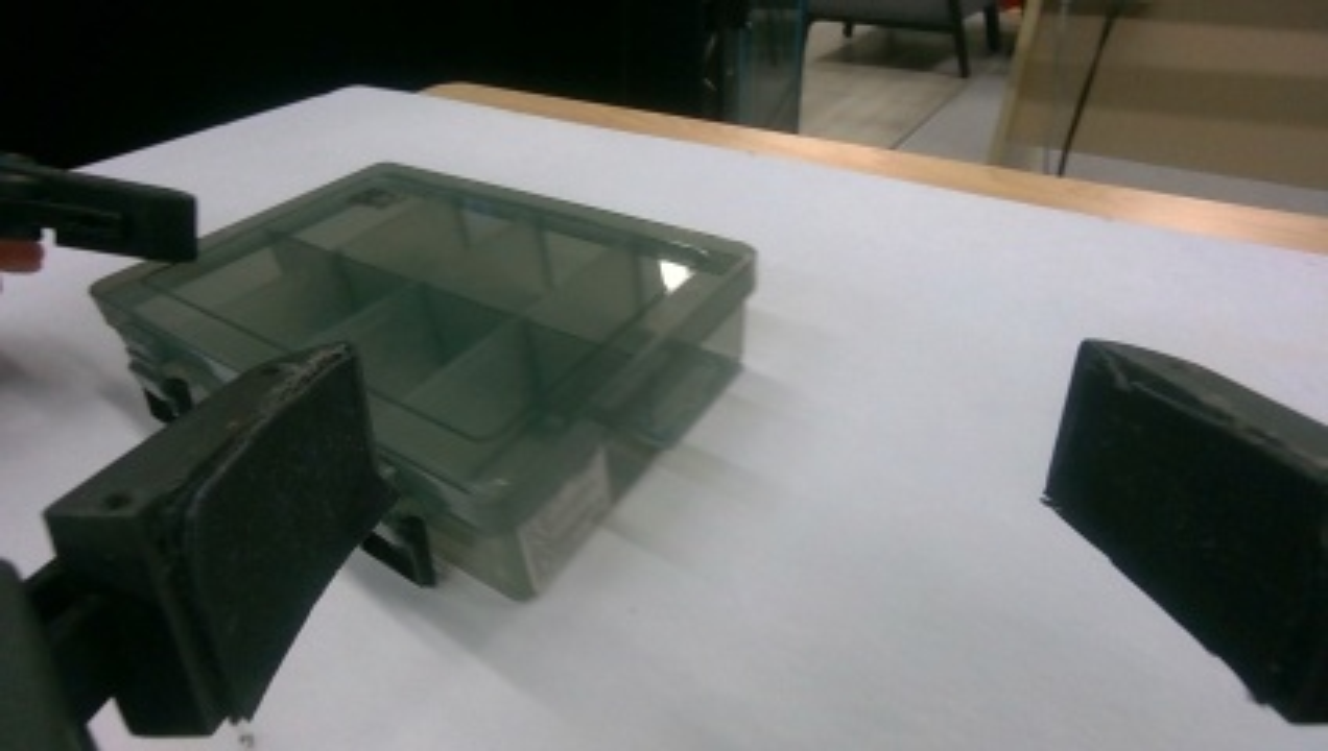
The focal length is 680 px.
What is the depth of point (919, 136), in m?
2.374
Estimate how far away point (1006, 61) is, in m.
3.118
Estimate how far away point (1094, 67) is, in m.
1.216
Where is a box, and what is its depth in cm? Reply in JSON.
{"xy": [537, 314], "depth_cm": 21.4}
